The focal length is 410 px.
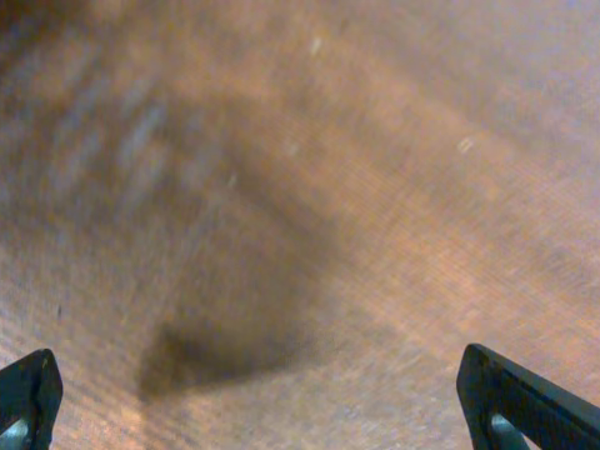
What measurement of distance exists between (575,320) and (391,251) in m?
0.079

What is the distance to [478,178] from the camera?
17.3 cm

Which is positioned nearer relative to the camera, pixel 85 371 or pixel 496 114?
pixel 85 371

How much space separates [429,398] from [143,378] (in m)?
0.094

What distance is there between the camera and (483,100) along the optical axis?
187 millimetres

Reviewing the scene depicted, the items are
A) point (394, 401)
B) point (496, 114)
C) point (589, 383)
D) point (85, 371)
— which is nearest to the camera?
point (85, 371)

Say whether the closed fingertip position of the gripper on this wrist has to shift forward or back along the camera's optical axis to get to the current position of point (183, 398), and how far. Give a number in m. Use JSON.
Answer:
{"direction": "forward", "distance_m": 0.024}

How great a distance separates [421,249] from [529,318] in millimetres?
49

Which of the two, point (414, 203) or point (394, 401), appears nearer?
point (394, 401)

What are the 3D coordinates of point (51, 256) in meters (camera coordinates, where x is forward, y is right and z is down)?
(0.119, -0.077, 0.010)

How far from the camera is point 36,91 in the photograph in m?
0.133

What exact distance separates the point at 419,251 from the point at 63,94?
14.0 cm

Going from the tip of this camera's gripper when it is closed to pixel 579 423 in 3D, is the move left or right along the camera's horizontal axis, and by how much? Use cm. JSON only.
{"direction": "right", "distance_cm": 5.4}

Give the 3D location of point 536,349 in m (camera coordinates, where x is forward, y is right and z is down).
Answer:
(0.157, 0.087, 0.046)

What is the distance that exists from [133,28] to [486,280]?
6.53 inches

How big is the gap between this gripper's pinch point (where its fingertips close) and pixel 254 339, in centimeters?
3.5

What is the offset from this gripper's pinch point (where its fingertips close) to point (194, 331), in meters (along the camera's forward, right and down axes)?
(0.030, -0.024, 0.000)

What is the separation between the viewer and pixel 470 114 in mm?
182

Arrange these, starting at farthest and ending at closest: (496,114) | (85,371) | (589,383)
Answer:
(496,114)
(589,383)
(85,371)

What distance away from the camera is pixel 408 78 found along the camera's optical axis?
0.179 metres

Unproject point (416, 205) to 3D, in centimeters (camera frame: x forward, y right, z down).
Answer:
(16.1, 4.4, -0.7)

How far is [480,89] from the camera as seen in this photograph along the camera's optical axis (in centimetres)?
18.8

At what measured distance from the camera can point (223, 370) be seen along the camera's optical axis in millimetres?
124

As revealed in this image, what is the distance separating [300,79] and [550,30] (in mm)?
139

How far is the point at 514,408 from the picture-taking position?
0.078 m

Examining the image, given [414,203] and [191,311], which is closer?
[191,311]

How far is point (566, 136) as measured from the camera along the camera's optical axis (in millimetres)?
194
